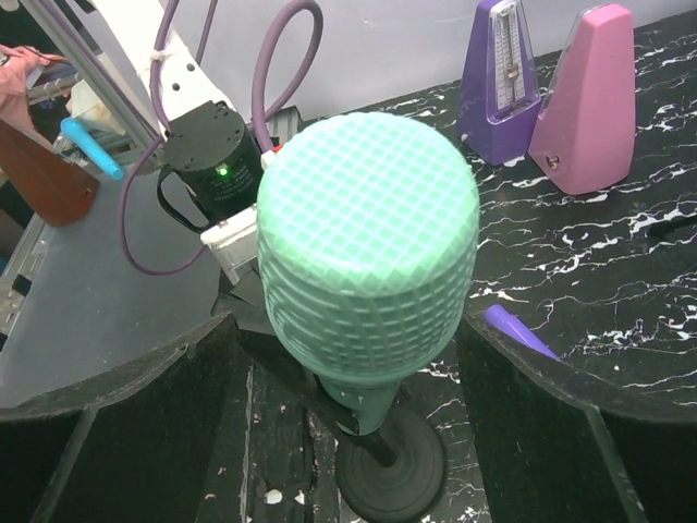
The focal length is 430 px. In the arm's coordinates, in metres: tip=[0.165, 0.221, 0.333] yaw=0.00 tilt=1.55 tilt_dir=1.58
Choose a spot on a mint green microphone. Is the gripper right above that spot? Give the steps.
Mint green microphone: at (388, 277)
Spot straight below the gripper: (344, 322)
Error right in the image ≈ 0.024 m
Error up in the image ≈ -0.026 m, ignoring height (the point only appears above the landing spot because of the viewpoint)
Image right, in the arm's axes = (cos(yaw), sin(yaw)) = (cos(0.00), sin(0.00)) = (1.000, 0.000)
Image up, in the arm's axes = (-sin(yaw), cos(yaw)) = (0.000, 1.000)
Move = error right × image right + error up × image up = 0.024 × (1.000, 0.000) + (-0.026) × (0.000, 1.000) = (0.024, -0.026) m
Target = tip + move = (0.165, 0.221) + (0.024, -0.026) = (0.189, 0.195) m
Length of the move = √(0.024² + (-0.026)²) = 0.035 m
Lined up (within 0.02 m)? 0.035 ≥ 0.02, so no
